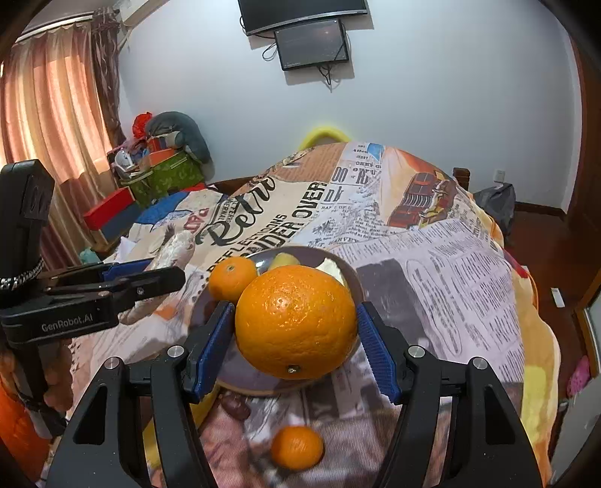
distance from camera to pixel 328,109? around 122.0 centimetres
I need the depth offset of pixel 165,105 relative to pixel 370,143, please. around 77.0 centimetres
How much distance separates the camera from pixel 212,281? around 25.2 centimetres
